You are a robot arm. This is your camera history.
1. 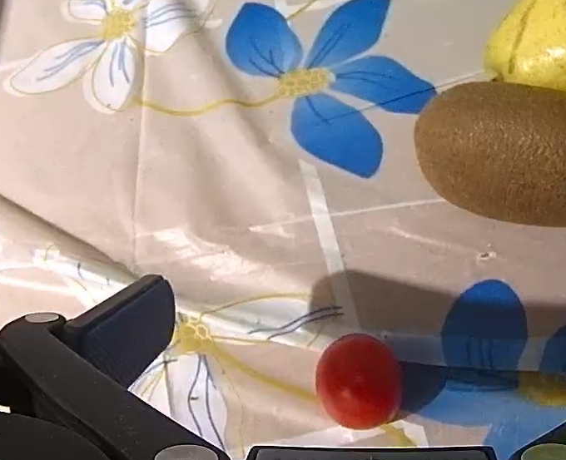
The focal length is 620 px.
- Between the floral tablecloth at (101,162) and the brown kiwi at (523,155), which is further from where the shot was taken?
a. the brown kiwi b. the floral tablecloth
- b
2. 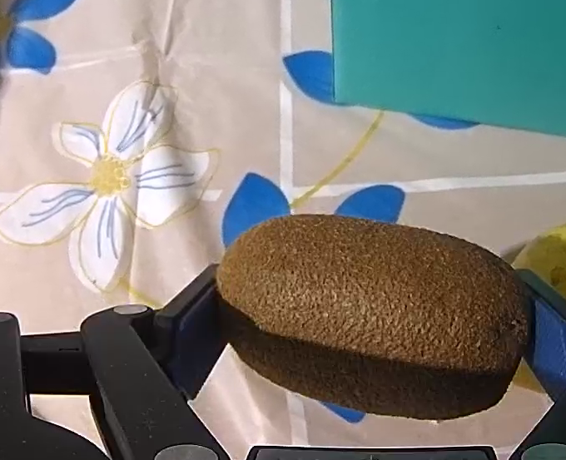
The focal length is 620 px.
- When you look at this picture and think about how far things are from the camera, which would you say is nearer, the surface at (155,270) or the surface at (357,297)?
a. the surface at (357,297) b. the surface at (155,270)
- a
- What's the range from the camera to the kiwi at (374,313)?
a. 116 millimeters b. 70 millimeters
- a
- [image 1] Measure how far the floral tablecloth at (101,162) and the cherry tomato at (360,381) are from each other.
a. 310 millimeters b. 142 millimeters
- b
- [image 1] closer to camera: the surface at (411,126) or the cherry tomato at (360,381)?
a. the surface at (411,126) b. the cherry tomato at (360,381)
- b
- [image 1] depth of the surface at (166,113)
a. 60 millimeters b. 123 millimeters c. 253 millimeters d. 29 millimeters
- c
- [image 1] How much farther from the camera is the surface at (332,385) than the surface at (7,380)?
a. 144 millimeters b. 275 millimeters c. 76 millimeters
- c
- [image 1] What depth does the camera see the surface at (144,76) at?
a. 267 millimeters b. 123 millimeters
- a
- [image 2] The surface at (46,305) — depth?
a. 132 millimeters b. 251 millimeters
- b
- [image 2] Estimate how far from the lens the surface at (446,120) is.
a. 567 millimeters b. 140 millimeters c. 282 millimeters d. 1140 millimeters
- c
